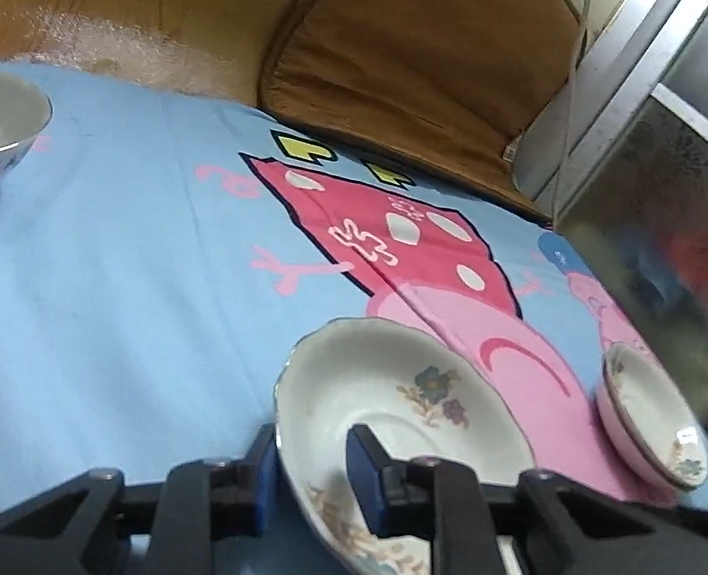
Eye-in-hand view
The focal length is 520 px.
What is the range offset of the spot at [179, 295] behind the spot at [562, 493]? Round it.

around 11 cm

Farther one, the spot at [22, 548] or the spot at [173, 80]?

the spot at [173, 80]

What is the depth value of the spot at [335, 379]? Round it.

around 17 cm

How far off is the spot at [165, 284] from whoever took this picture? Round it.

around 19 cm

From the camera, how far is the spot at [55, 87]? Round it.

around 28 cm

